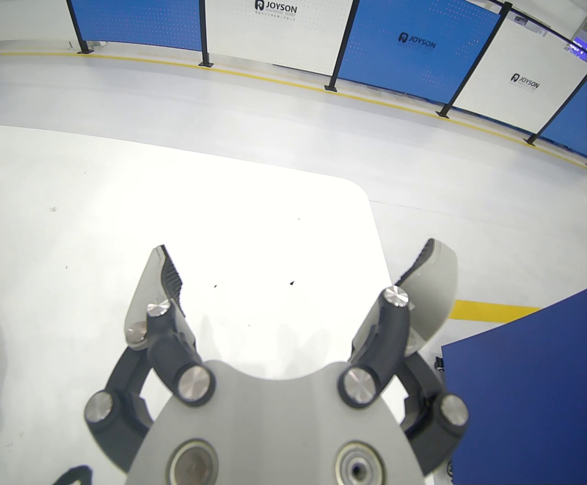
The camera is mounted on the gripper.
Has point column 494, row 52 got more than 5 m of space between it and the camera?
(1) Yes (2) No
(2)
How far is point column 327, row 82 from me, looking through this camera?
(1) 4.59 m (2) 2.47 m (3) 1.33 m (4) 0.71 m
(2)
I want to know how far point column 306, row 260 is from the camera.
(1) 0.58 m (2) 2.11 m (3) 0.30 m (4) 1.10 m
(3)
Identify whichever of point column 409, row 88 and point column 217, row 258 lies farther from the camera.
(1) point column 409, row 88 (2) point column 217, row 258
(1)
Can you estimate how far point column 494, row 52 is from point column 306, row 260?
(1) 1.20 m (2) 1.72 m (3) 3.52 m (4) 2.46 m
(3)
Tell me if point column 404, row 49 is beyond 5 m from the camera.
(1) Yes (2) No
(2)
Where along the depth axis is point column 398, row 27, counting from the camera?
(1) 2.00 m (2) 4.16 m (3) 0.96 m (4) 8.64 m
(1)
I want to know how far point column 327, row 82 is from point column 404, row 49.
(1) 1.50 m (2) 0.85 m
(2)
